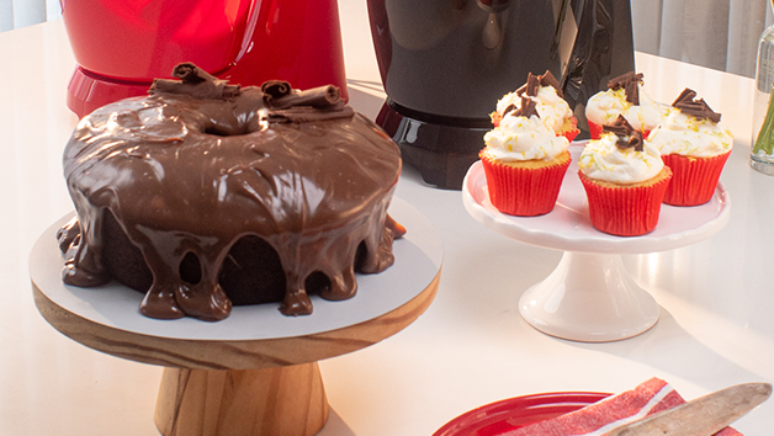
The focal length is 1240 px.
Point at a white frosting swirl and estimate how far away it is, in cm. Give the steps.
Position in the image: (524, 141)
Opposite edges: (484, 138), (568, 143)
Apparent size = √((568 − 484)² + (143 − 138)²) = 84 px
Actual size ≈ 6.8 cm
Depth = focal length × actual size / apparent size = 1240 × 6.8 / 84 = 100.4 cm
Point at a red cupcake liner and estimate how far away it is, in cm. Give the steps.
Position in the image: (523, 187)
Opposite edges: (487, 184), (558, 190)
Apparent size = √((558 − 487)² + (190 − 184)²) = 71 px
Actual size ≈ 5.7 cm
Depth = focal length × actual size / apparent size = 1240 × 5.7 / 71 = 99.5 cm
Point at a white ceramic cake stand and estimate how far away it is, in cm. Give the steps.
Position in the image: (590, 259)
Opposite edges: (467, 209), (716, 232)
Apparent size = √((716 − 467)² + (232 − 209)²) = 250 px
Actual size ≈ 19.9 cm
Depth = focal length × actual size / apparent size = 1240 × 19.9 / 250 = 98.7 cm
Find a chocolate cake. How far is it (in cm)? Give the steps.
Position in the image: (228, 197)
Opposite edges: (73, 200), (391, 195)
Apparent size = √((391 − 73)² + (200 − 195)²) = 318 px
Actual size ≈ 20.3 cm
Depth = focal length × actual size / apparent size = 1240 × 20.3 / 318 = 79.2 cm
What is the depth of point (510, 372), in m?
0.939
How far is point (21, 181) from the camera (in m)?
1.239
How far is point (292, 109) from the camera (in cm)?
83.8
